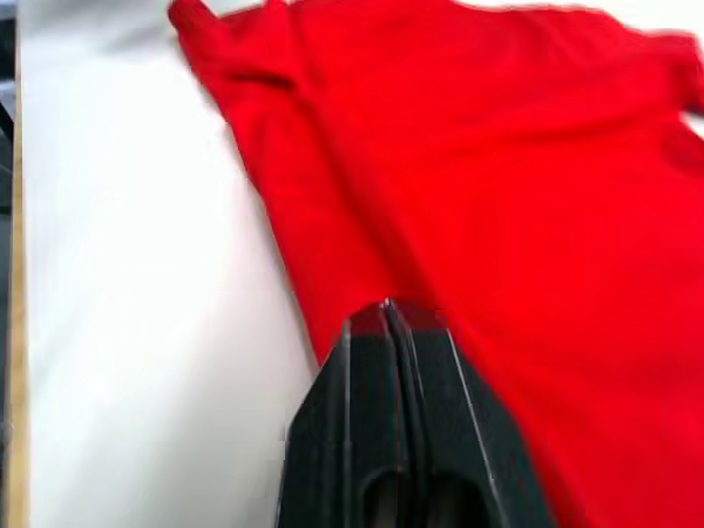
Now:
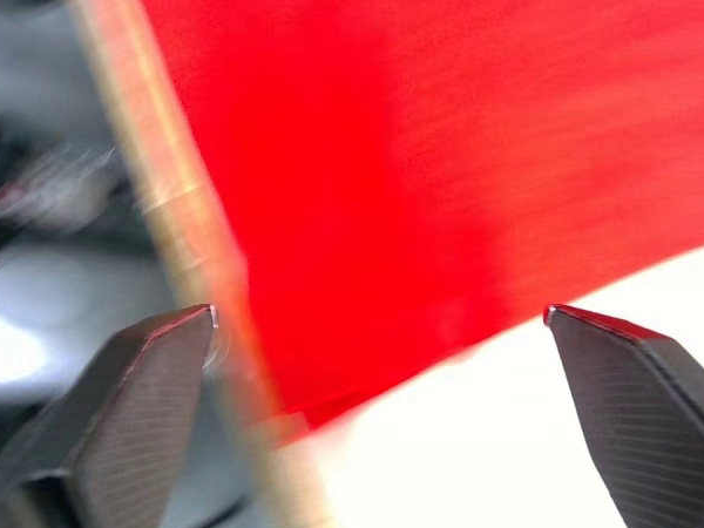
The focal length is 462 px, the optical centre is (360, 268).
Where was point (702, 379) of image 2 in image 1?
on the gripper
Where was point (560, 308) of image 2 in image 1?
on the gripper
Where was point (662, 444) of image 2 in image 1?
on the gripper
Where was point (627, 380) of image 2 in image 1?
on the gripper
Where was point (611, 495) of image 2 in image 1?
on the gripper
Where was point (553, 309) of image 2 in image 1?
on the gripper
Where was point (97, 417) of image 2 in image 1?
on the gripper
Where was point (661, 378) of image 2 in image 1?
on the gripper
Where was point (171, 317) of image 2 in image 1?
on the gripper
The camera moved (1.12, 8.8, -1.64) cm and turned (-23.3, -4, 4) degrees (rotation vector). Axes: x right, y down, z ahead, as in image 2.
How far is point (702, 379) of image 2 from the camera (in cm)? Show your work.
Same point in image 1: it moves with the camera, so can't triangulate
Depth ≈ 6.6 cm
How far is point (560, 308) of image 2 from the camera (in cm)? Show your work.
Same point in image 1: it moves with the camera, so can't triangulate
Depth ≈ 10.4 cm
